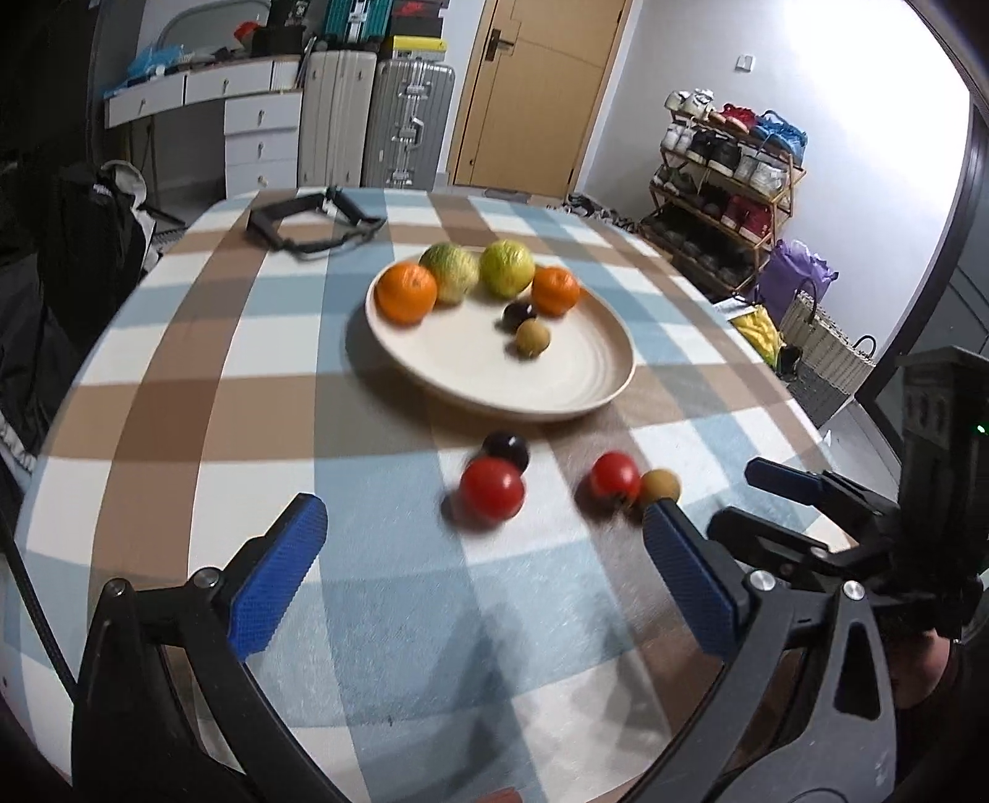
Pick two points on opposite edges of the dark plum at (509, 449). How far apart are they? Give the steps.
True span ~ 2.4 cm
Edges: (486, 437), (529, 460)
Span in pixels = sqrt((529 - 486)**2 + (460 - 437)**2) = 49 px
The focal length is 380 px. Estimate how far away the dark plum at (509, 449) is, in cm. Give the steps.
Depth = focal length * true span / span in pixels = 380 * 2.4 / 49 = 18.6 cm
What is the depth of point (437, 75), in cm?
121.6
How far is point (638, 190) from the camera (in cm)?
197.9
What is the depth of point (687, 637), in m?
0.143
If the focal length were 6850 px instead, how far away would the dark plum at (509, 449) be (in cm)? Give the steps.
Depth = focal length * true span / span in pixels = 6850 * 2.4 / 49 = 335.5 cm
